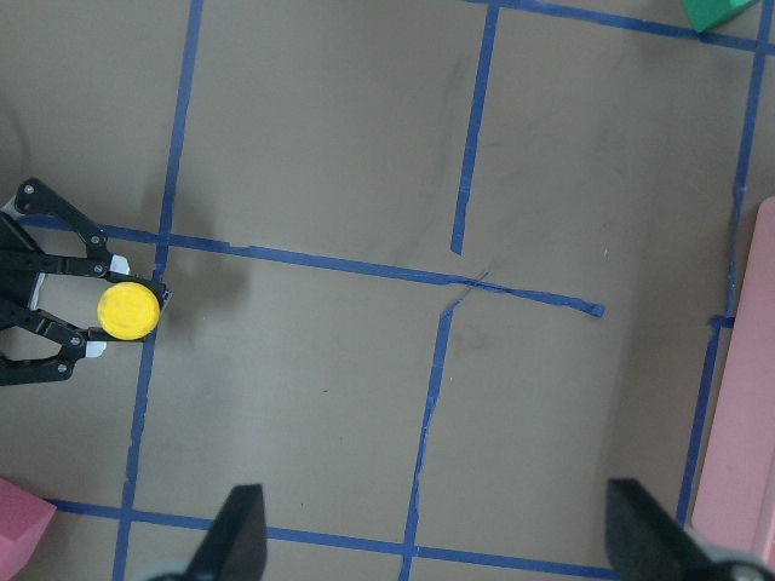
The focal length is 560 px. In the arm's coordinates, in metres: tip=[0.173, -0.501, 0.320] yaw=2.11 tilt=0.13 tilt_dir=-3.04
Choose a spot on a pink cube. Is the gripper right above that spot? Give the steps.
Pink cube: at (26, 515)
Going straight down, the gripper lands at: (388, 364)
Error right in the picture ≈ -0.293 m
Error up in the picture ≈ -0.109 m
Picture right, in the arm's axes = (cos(yaw), sin(yaw)) = (cos(2.11), sin(2.11)) = (-0.513, 0.858)
Picture up, in the arm's axes = (-sin(yaw), cos(yaw)) = (-0.858, -0.513)
Move = error right × picture right + error up × picture up = -0.293 × (-0.513, 0.858) + (-0.109) × (-0.858, -0.513) = (0.244, -0.195) m
Goal = tip + move = (0.173, -0.501) + (0.244, -0.195) = (0.417, -0.696) m
Distance to move = √(0.244² + (-0.195)²) = 0.312 m
Lined up (within 0.02 m)? 0.312 ≥ 0.02, so no
